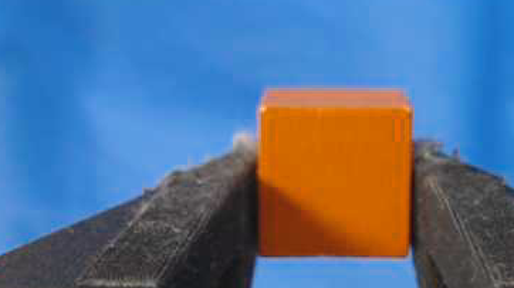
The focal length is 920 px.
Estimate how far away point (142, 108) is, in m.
0.394
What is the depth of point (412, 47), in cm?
38.2
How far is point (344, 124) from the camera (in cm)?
14.8
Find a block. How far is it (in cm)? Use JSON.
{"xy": [334, 172], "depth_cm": 15.0}
